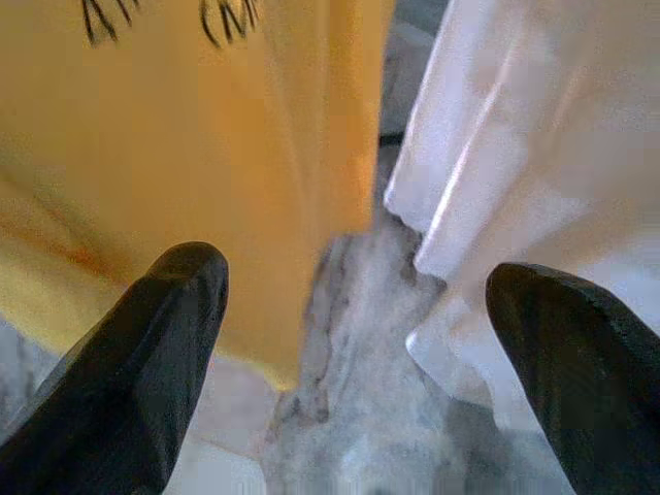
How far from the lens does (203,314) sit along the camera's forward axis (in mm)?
87

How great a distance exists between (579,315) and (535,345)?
0.01 meters

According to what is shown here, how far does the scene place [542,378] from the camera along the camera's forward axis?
0.269 feet

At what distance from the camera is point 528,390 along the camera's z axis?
0.09 meters

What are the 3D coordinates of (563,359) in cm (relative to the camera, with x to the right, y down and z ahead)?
(4.1, 1.9, 7.4)

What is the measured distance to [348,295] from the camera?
29.70 inches

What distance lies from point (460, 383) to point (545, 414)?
0.64m

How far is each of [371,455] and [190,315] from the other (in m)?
0.66

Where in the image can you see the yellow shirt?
(175,155)

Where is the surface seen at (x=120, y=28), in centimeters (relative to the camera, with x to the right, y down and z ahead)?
(-6.9, -7.1, 13.4)

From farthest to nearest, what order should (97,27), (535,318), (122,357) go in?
(97,27), (535,318), (122,357)

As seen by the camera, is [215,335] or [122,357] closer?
[122,357]

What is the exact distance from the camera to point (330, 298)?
2.484 ft

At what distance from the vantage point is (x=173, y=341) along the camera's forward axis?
7.0cm

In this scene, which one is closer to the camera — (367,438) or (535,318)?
(535,318)

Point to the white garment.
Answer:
(526, 185)

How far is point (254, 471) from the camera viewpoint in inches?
26.21

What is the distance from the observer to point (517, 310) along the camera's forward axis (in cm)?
9.2

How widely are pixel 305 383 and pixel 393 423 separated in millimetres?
156
